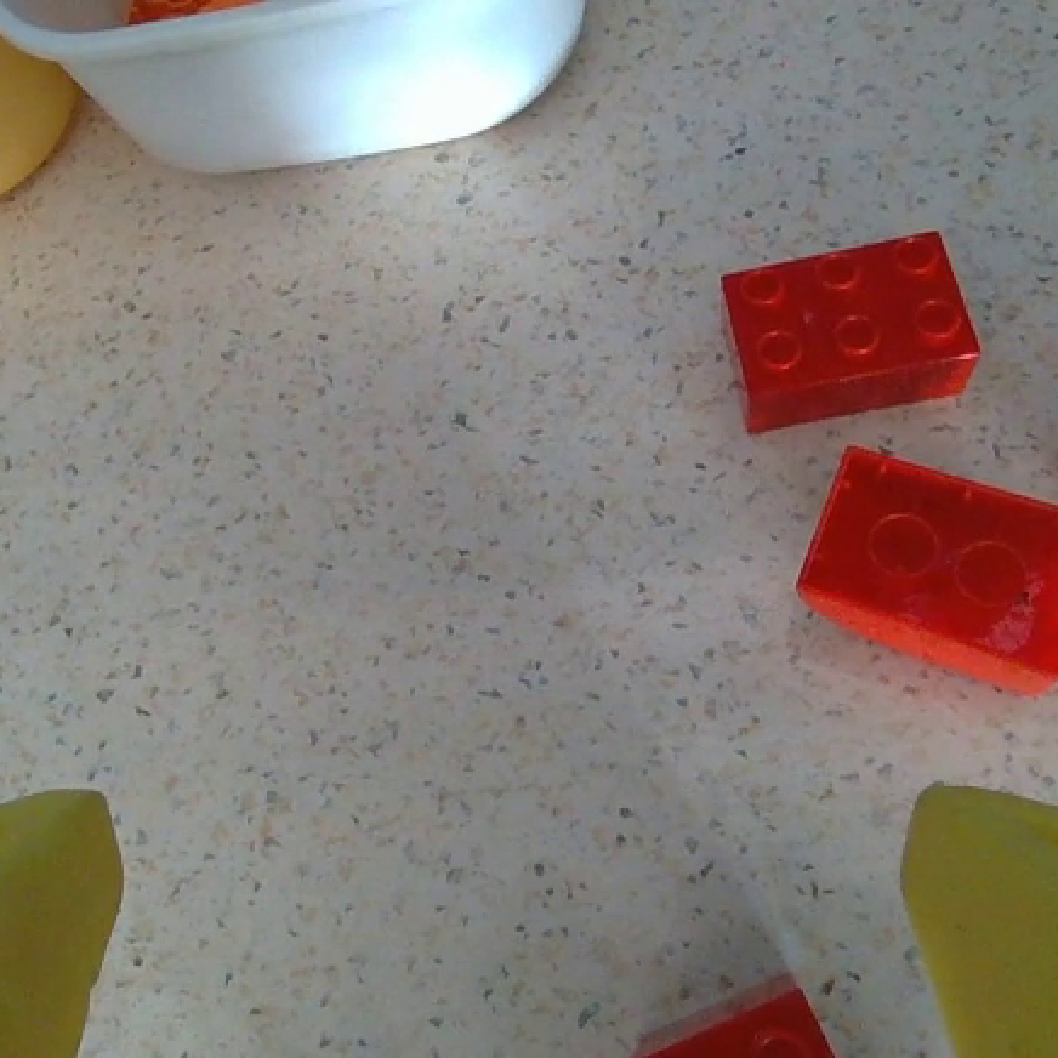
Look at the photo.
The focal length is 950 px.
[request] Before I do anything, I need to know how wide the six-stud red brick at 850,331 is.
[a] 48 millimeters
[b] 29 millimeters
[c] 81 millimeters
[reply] [a]
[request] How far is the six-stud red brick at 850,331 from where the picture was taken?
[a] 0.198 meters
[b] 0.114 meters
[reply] [a]
